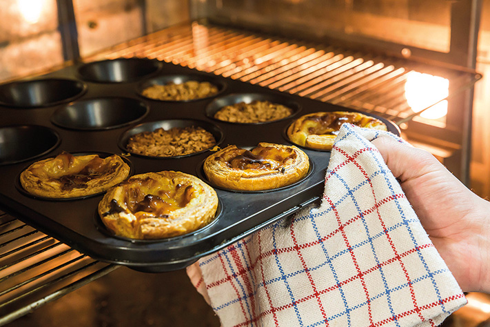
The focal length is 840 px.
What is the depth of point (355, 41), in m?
0.804
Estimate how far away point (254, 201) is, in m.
0.500
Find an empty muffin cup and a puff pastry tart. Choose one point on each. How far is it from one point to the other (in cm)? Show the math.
Empty muffin cup: at (100, 114), depth ≈ 66.7 cm
Puff pastry tart: at (158, 205), depth ≈ 49.5 cm
Offset in the image plane ≈ 9.0 cm
Depth offset = 66.7 - 49.5 = 17.2 cm
Total distance = √(offset in the image plane² + depth offset²) = √(9.0² + 17.2²) = 19.4 cm
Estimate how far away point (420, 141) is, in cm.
74.5
